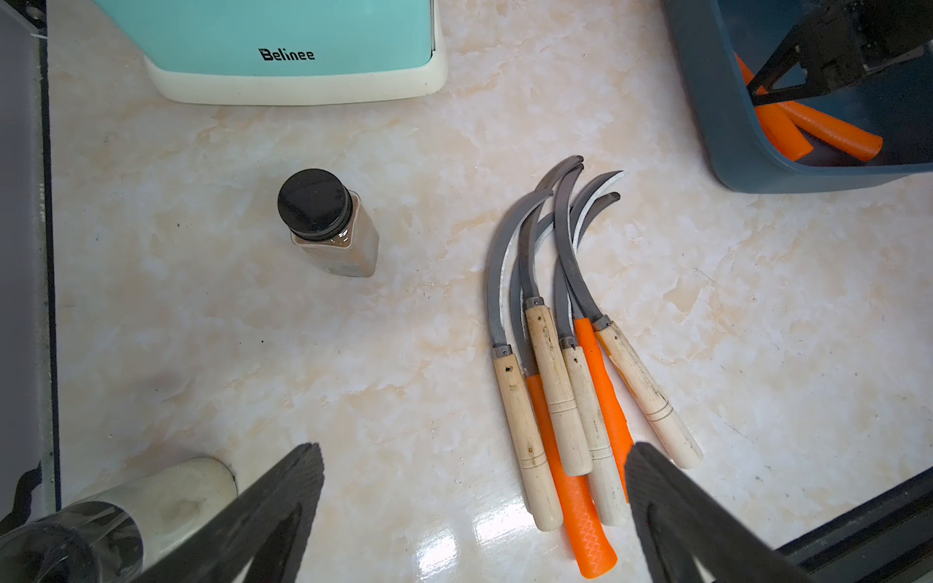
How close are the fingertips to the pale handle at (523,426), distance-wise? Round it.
approx 0.18m

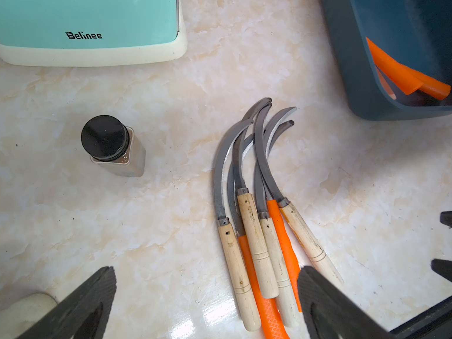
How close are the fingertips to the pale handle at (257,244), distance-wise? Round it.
approx 0.19m

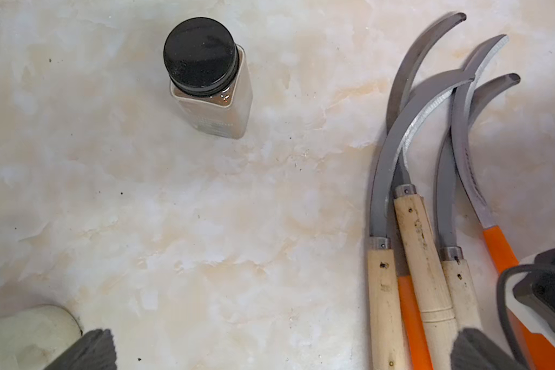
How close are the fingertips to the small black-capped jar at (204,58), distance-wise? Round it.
approx 0.15m

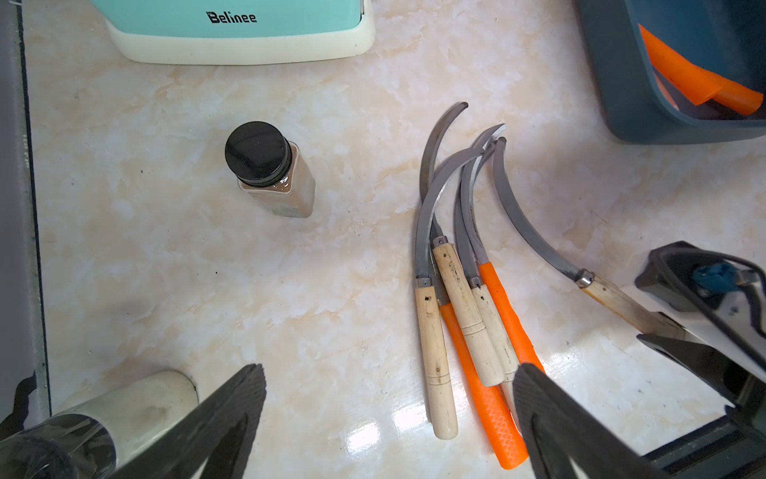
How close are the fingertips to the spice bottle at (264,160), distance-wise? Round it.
approx 0.16m

